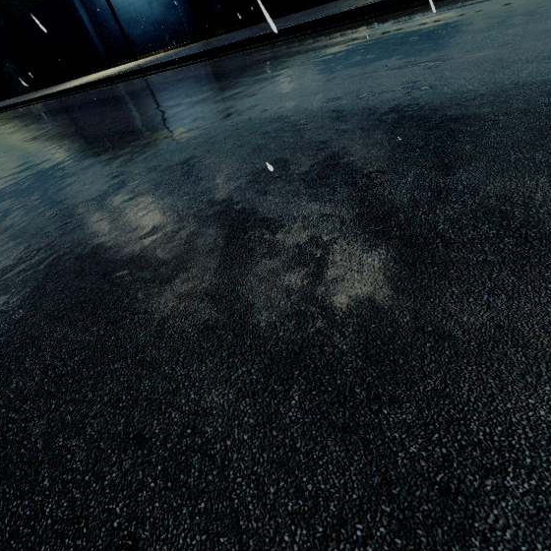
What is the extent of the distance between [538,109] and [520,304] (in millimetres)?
1895

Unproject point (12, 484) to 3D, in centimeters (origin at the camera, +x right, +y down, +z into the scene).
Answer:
(-97, 77, 120)

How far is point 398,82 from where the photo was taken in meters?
3.45

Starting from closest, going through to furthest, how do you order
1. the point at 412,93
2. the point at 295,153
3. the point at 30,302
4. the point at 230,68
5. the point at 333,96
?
1. the point at 30,302
2. the point at 295,153
3. the point at 412,93
4. the point at 333,96
5. the point at 230,68

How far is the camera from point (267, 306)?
4.93 feet

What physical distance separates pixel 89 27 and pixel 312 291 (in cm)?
3171

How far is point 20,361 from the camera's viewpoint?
1695 mm

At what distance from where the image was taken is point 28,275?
2390 millimetres

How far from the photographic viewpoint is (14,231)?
3178 millimetres

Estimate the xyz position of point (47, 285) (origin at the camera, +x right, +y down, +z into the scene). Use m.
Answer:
(-1.58, 0.07, 2.20)

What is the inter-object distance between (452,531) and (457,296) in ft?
2.55

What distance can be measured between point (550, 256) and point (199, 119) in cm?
464

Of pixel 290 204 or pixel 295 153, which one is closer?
pixel 290 204

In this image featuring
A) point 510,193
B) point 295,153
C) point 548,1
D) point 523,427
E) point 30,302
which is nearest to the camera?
point 523,427

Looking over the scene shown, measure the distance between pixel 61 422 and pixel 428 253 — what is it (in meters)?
1.76

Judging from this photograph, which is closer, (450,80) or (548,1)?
(450,80)

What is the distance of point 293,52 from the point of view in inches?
276

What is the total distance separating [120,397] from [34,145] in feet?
26.3

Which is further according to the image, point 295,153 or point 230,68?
point 230,68

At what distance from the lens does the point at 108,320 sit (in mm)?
1748

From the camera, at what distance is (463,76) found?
3049 millimetres

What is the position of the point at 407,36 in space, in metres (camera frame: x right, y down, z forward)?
(2.21, -3.99, 5.07)

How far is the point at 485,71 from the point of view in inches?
118
